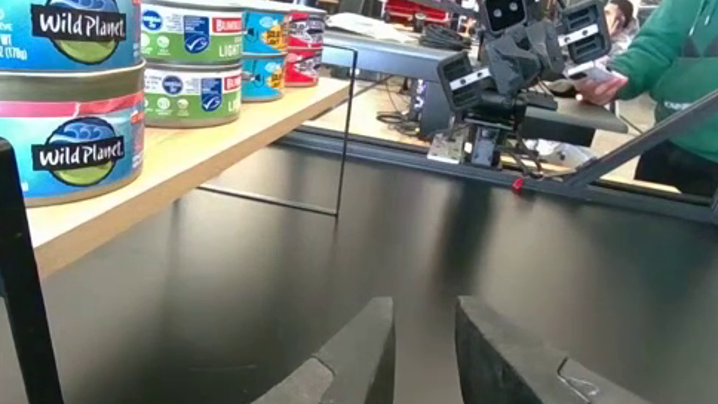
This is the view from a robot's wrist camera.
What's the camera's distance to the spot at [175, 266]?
The distance between the lens and the spot at [175, 266] is 43.5 cm.
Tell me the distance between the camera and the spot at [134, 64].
From where the picture was taken, the spot at [134, 64] is about 18.3 cm away.
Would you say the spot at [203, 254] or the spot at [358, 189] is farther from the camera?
Of the two, the spot at [203, 254] and the spot at [358, 189], the farther is the spot at [358, 189].
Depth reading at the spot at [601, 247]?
The distance between the lens and the spot at [601, 247] is 58.2 cm.
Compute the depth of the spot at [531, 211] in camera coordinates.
The distance between the lens and the spot at [531, 211] is 66.4 cm.
